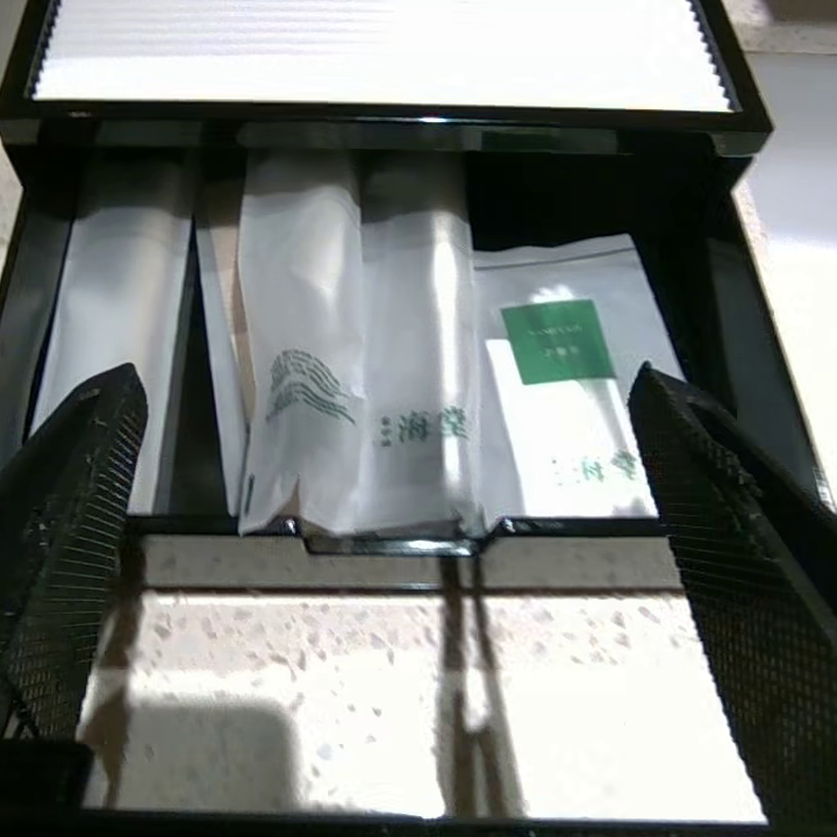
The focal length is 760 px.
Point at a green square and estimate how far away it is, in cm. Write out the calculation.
Location: (557, 344)
Endpoints: (512, 347), (602, 337)
Size in the image = √((602 - 512)² + (347 - 337)²) = 91 px
Actual size ≈ 2.7 cm
Distance from the camera = focal length × actual size / size in the image = 760 × 2.7 / 91 = 22.5 cm
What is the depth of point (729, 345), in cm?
21.2
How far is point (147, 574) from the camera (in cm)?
19.0
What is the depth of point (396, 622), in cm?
20.7
